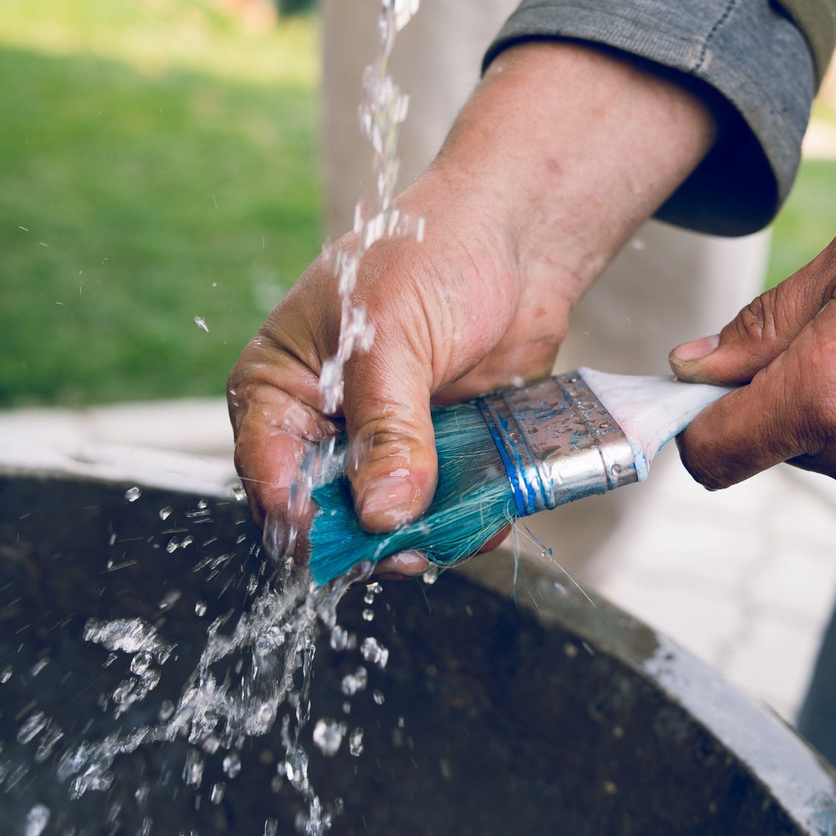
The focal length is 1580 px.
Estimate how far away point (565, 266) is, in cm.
60.3
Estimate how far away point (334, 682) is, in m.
0.571
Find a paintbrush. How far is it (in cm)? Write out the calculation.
Position in the image: (516, 462)
Opposite edges: (313, 550), (729, 389)
Apparent size = √((729 - 313)² + (550 - 389)²) = 446 px
Physical size ≈ 14.4 cm
Distance from the camera = focal length · physical size / apparent size = 1580 · 14.4 / 446 = 51.0 cm
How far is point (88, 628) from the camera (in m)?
0.571
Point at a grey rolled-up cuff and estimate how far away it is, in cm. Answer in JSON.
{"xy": [695, 43], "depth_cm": 57.6}
